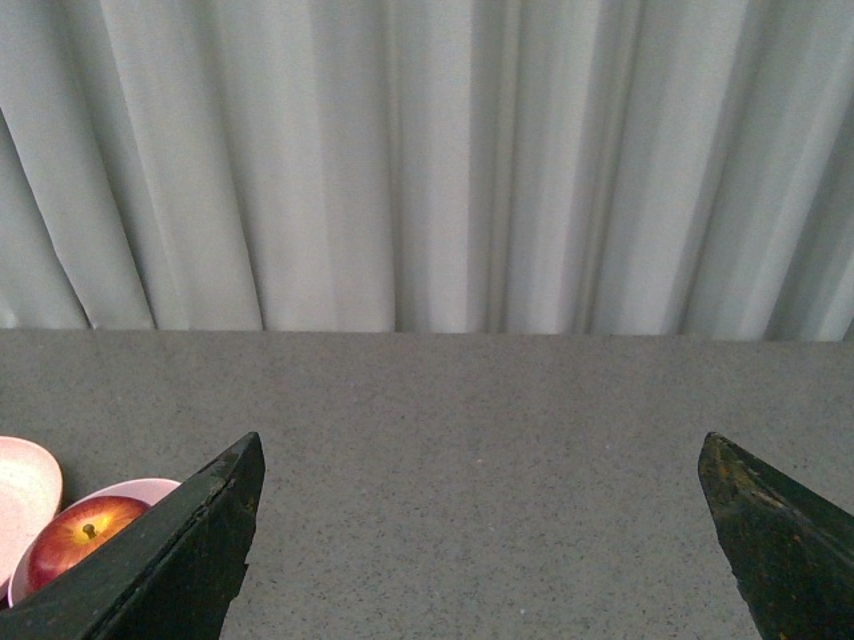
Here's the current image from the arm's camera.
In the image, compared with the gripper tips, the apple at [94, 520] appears lower.
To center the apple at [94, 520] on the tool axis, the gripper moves 9.2 in left and 8.7 in down.
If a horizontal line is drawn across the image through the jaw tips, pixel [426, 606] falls below it.
